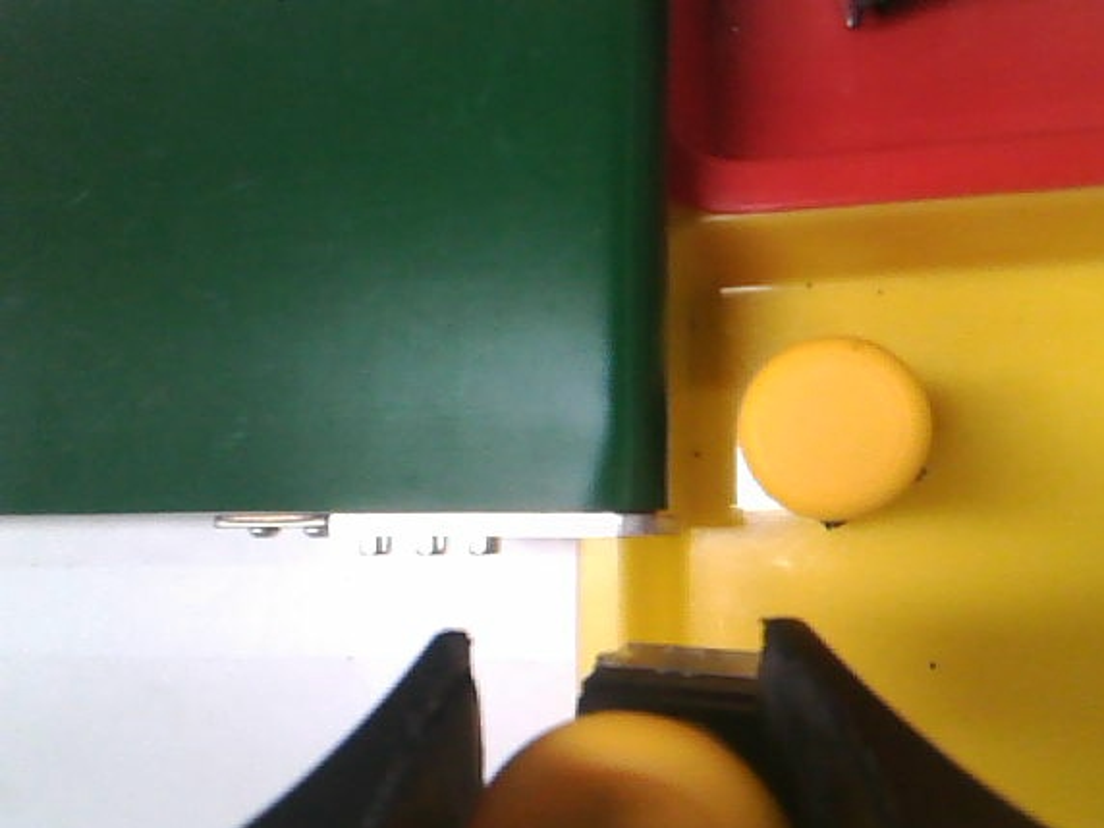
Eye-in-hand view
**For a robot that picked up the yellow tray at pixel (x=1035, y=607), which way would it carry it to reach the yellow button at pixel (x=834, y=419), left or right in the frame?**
left

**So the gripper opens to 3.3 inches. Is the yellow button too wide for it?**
No.

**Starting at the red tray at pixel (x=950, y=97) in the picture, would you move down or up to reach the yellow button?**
down

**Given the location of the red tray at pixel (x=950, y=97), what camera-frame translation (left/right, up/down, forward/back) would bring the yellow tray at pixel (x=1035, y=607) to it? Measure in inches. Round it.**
1 to the left; 5 up; 0 forward

